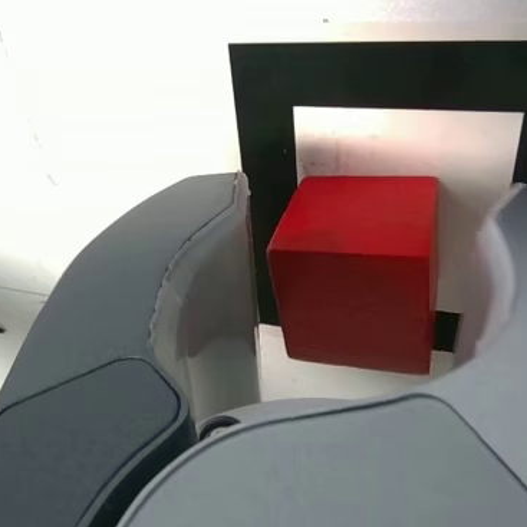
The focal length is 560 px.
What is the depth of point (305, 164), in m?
0.172
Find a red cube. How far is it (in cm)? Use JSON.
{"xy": [352, 250], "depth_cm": 13.9}
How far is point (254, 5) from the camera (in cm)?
15.1
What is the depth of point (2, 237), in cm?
23.9
